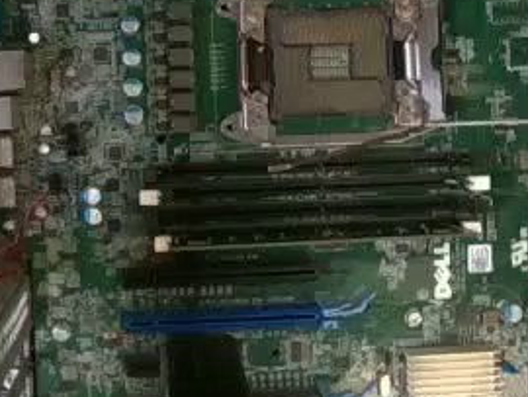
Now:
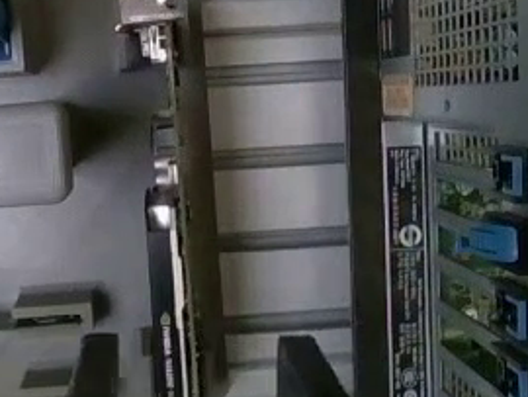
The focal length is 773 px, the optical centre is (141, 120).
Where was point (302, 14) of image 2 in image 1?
out of view
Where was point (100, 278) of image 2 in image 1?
out of view
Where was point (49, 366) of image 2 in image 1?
out of view
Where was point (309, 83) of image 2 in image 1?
out of view
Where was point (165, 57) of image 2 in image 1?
out of view
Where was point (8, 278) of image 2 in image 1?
out of view
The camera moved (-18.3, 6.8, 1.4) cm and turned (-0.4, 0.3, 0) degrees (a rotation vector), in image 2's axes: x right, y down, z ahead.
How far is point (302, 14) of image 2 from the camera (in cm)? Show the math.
Match in image 1: out of view, so can't triangulate
Depth ~ 36.1 cm
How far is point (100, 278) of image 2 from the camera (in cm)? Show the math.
Match in image 1: out of view, so can't triangulate
Depth ~ 35.4 cm
